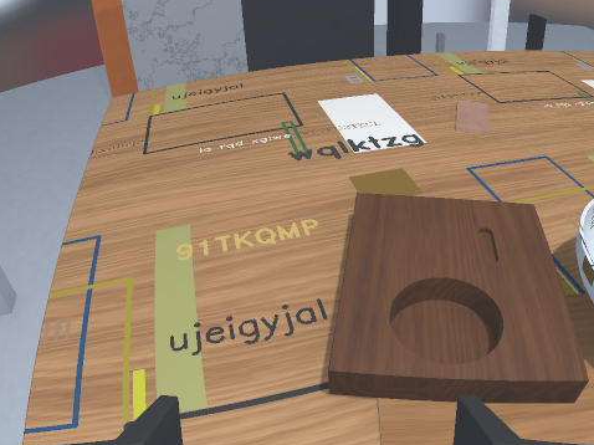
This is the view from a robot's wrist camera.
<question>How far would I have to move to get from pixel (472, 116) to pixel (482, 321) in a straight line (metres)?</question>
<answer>0.259</answer>
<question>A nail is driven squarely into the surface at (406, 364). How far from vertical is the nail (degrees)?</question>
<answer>0</answer>
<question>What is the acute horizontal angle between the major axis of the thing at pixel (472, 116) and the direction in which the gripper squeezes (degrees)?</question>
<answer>74</answer>
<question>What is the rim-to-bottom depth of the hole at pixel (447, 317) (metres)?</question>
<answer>0.016</answer>
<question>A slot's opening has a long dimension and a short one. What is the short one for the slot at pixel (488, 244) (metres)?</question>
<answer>0.008</answer>
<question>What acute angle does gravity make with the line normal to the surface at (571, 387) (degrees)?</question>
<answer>89</answer>
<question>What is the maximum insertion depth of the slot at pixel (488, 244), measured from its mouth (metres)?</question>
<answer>0.003</answer>
